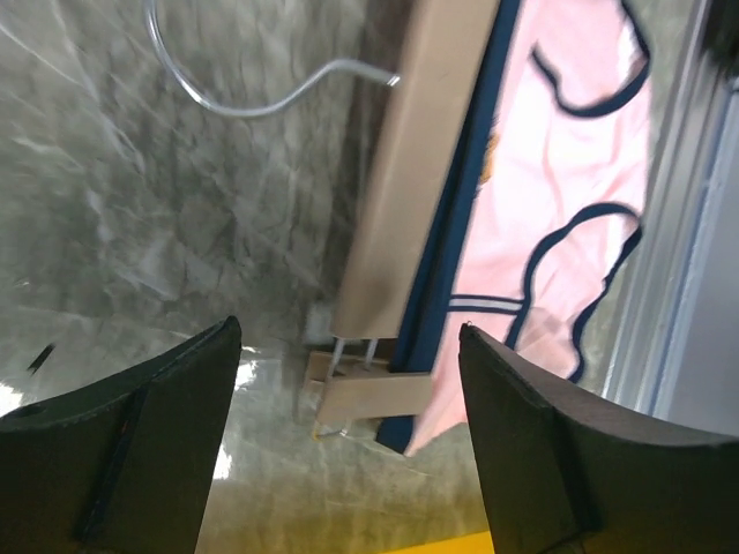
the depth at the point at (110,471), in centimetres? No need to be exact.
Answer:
8 cm
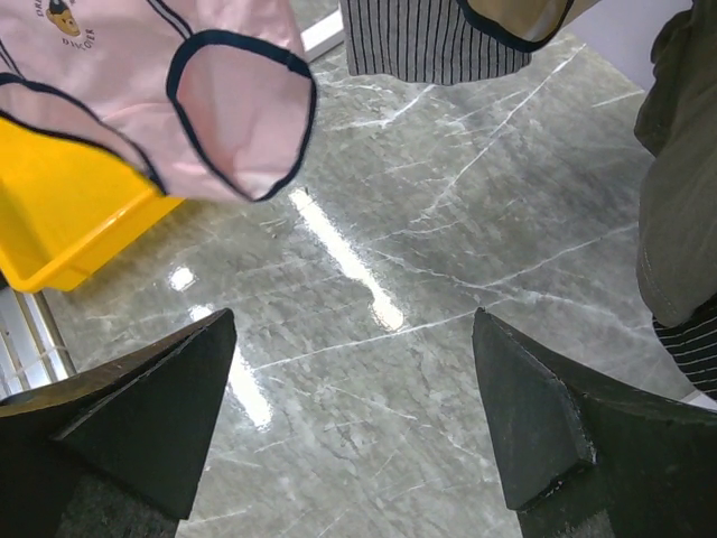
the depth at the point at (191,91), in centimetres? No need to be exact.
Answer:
30 cm
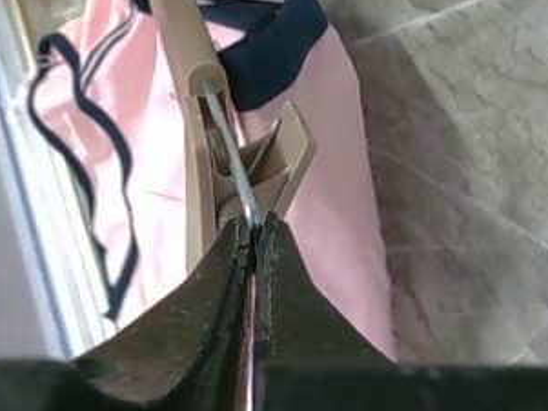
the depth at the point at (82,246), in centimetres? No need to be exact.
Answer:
44 cm
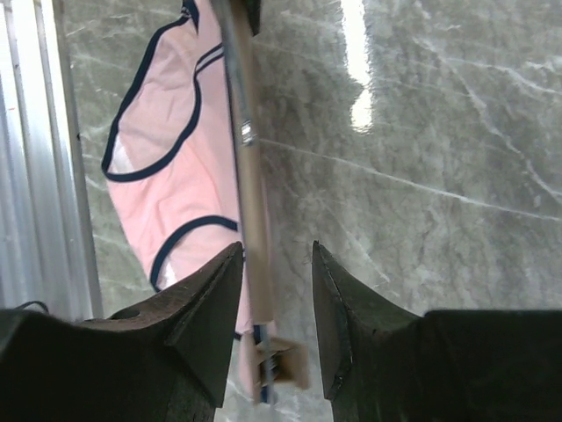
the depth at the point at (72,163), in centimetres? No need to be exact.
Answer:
32 cm
